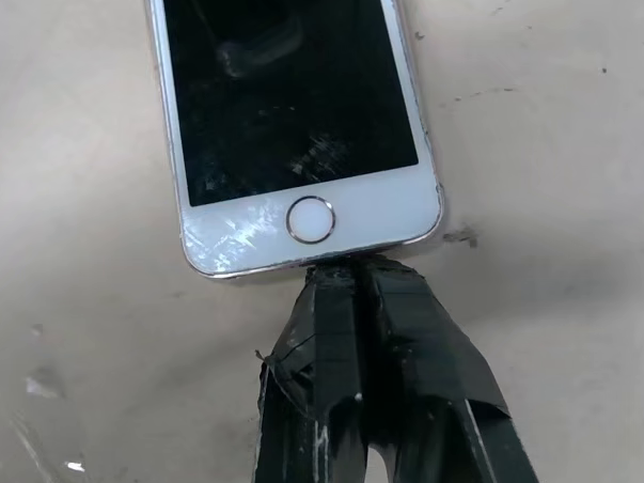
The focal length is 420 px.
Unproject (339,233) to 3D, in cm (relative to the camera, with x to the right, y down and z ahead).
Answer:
(0.4, -0.2, 8.9)

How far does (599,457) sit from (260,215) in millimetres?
91

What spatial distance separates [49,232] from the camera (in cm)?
10.0

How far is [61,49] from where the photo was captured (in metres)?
0.104

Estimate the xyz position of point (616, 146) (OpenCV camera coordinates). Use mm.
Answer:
(68, -22, 98)

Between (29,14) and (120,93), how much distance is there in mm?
34

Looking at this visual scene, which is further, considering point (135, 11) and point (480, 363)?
point (135, 11)

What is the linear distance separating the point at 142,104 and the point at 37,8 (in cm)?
3.9

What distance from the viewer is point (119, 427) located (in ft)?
0.316

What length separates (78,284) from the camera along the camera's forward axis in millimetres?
99

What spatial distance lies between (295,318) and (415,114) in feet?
0.167

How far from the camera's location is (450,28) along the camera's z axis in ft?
0.328

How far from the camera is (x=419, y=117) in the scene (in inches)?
3.60

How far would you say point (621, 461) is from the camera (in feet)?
0.307

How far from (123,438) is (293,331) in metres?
0.057

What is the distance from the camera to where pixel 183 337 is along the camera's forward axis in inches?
3.82

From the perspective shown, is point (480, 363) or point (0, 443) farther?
point (0, 443)

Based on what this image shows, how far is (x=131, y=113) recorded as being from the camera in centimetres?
10.1

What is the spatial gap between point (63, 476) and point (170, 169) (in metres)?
0.076

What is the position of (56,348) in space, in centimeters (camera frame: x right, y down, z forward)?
(-6.4, 2.6, 9.8)

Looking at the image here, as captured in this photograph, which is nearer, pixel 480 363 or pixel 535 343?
pixel 480 363
